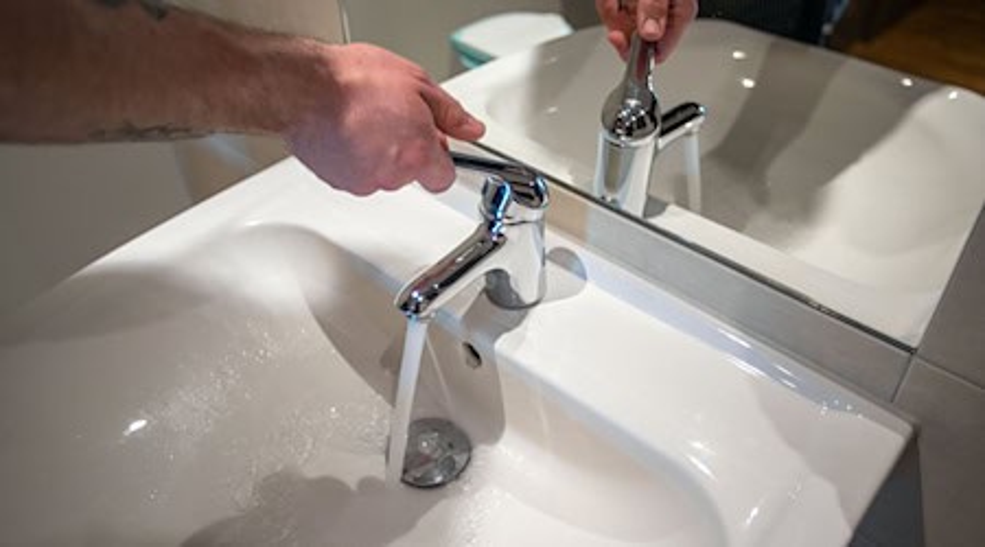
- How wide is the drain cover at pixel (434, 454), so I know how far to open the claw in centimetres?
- 5.8 centimetres.
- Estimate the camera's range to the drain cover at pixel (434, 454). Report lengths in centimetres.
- 90.7 centimetres.
